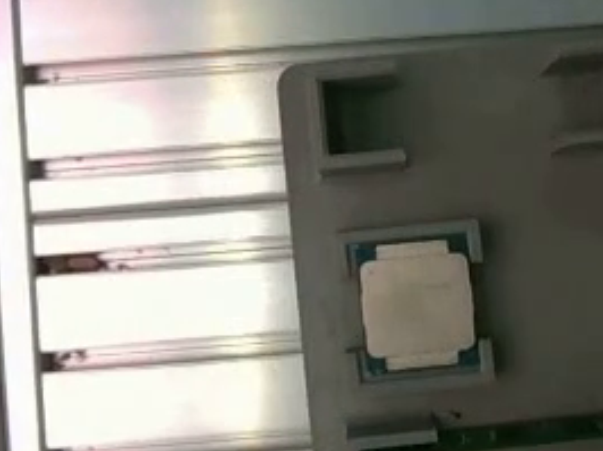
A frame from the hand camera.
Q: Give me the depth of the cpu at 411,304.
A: Roughly 0.350 m.
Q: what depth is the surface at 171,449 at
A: Close to 0.379 m.
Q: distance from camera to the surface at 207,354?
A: Around 0.378 m.
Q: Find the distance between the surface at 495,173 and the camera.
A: It's roughly 0.362 m from the lens.
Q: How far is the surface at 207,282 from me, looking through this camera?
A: It's about 0.377 m away.
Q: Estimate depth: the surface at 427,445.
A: 0.347 m, roughly.
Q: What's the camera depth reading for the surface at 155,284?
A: The surface at 155,284 sits about 0.379 m away.
